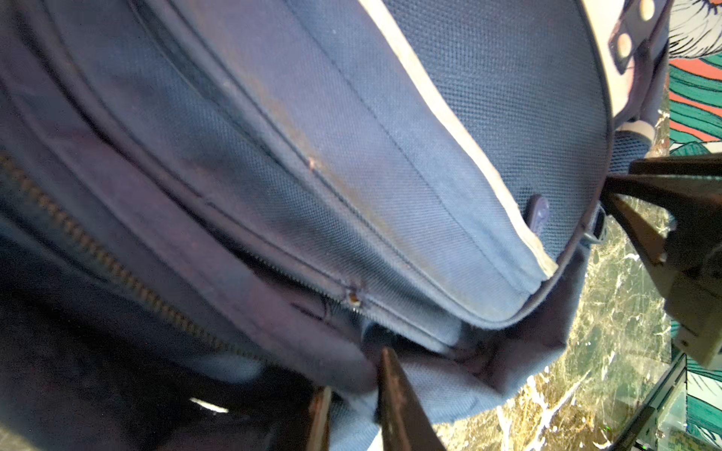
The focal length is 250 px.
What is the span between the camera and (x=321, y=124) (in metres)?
0.075

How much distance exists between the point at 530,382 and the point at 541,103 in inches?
9.70

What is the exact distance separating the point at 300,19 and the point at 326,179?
1.64 inches

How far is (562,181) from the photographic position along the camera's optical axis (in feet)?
0.443

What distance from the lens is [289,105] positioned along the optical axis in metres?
0.071

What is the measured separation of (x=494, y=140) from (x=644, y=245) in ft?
0.342

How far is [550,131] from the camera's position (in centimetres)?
12.6

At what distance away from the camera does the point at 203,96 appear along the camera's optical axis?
68 millimetres

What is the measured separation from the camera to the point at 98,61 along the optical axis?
62mm

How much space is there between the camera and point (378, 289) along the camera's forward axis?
0.094 metres

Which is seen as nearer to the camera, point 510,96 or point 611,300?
point 510,96

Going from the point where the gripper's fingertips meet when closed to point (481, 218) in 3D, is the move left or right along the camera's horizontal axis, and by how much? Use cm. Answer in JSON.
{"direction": "right", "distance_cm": 5.4}

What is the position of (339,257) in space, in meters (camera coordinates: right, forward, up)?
(-0.005, 0.087, -0.012)

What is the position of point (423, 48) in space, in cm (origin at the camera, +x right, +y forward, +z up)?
(2.5, 9.0, 5.7)

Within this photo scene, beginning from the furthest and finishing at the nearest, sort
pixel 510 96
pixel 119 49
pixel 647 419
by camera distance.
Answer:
pixel 647 419 > pixel 510 96 > pixel 119 49

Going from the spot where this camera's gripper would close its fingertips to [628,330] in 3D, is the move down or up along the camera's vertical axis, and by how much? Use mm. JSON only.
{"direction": "down", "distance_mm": 98}

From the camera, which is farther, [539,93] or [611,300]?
[611,300]

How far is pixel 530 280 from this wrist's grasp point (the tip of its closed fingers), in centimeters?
10.0

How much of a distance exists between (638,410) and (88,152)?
2.122 ft

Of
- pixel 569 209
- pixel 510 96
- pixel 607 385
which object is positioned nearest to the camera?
pixel 510 96

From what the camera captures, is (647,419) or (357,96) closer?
(357,96)

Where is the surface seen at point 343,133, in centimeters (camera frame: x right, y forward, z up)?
(-0.4, 7.9, 2.5)

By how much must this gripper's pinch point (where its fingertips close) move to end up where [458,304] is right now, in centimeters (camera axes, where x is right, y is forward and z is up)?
(4.5, 1.4, 1.6)

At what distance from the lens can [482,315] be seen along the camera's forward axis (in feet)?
0.387

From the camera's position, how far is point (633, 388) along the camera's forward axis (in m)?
0.369
